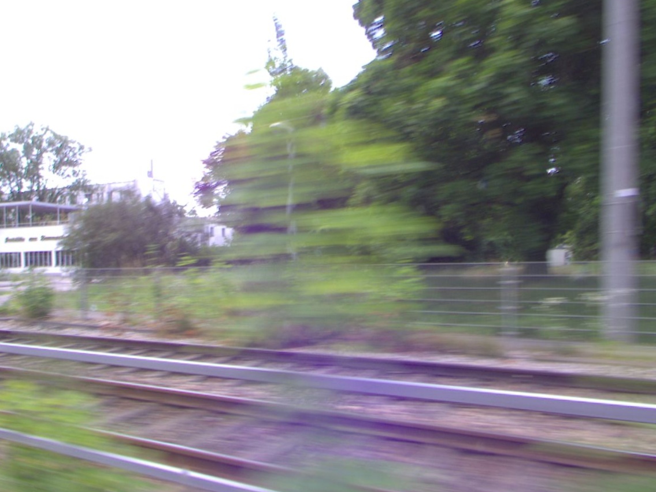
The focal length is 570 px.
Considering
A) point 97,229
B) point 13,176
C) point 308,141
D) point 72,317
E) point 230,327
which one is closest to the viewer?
point 308,141

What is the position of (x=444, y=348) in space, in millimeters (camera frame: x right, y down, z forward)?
(1840, 1578, 9266)

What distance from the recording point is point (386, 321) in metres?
2.05

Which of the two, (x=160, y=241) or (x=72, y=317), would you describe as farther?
(x=160, y=241)

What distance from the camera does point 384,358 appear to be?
9.18 m

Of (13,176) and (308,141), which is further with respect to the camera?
(13,176)

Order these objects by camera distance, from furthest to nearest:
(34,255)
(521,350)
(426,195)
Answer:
(34,255) > (426,195) > (521,350)

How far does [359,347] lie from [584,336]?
4399 millimetres

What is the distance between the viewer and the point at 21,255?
5494 cm

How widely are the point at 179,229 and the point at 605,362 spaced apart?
1845 centimetres

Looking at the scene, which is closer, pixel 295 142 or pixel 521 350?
pixel 295 142

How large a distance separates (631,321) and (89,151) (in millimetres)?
74544

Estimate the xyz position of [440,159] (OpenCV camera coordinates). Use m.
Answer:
(2.92, -2.16, 15.48)

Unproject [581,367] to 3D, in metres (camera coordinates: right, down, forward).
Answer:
(3.59, 1.68, 8.47)

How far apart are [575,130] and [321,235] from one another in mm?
11165

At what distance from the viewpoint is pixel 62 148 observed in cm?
6808

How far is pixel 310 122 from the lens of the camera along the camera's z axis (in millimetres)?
1967

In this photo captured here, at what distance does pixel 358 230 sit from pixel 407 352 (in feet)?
25.4

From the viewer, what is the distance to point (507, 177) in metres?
13.1

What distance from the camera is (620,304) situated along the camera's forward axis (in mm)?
8881

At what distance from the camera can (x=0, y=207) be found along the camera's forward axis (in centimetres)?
5760

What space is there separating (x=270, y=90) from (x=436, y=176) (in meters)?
12.8

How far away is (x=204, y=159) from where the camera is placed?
2768cm
